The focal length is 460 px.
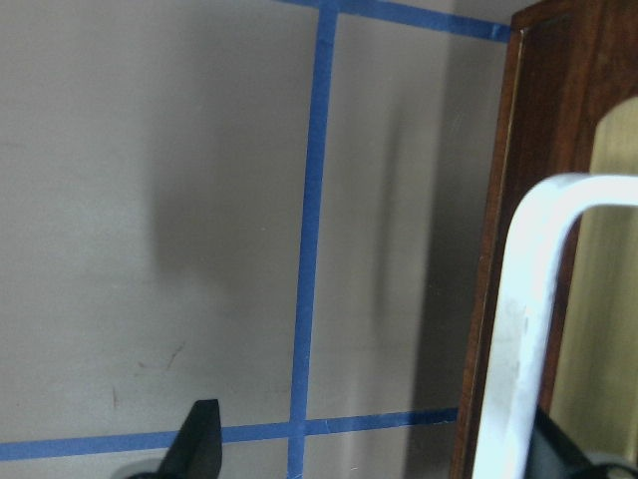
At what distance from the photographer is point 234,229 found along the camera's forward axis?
0.813 feet

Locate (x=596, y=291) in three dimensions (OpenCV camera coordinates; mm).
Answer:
(99, 18, 166)

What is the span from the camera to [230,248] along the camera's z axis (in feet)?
0.817

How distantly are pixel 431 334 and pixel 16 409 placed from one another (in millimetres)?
235

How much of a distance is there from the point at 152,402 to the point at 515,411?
0.644ft

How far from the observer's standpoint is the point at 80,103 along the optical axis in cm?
21.8

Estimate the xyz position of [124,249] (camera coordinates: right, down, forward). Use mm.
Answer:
(-101, 4, 235)

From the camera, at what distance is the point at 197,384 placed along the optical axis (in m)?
0.258

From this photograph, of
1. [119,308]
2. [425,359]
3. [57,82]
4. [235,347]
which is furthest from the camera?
[425,359]

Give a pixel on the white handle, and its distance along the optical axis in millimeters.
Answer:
[528,319], 133 millimeters

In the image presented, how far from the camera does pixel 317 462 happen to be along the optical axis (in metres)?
0.288

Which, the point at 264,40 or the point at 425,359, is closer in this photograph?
the point at 264,40

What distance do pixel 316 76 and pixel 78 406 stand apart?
0.215 m

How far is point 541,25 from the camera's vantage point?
0.790 ft

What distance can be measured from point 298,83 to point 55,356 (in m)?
0.189

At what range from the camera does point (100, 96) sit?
0.220m

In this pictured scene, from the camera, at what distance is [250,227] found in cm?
25.0

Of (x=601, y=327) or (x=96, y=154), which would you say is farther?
(x=96, y=154)
